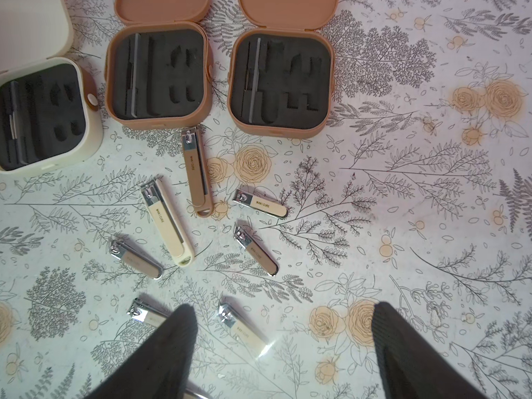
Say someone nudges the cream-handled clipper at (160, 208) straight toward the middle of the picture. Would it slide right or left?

right

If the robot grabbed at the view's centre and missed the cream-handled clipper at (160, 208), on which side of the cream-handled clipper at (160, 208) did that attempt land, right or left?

right

